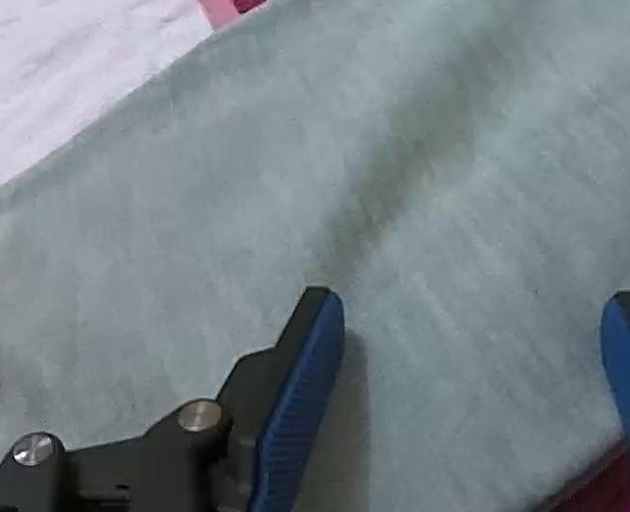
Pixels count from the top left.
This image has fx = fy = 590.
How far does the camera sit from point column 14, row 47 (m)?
0.271 metres.
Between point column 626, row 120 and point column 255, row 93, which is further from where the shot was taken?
Point column 255, row 93.
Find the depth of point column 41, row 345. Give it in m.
0.152 metres.
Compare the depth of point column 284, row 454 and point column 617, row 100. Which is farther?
Point column 617, row 100.
